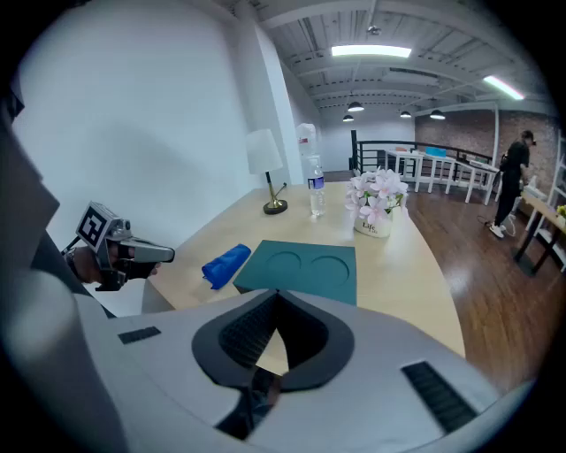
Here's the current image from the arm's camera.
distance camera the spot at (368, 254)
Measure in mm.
about 330 mm
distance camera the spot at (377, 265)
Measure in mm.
about 291 mm
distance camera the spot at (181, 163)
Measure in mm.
about 586 mm
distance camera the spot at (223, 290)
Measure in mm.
about 333 mm
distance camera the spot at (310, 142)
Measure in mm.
about 1718 mm
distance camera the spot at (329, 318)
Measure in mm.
about 58 mm
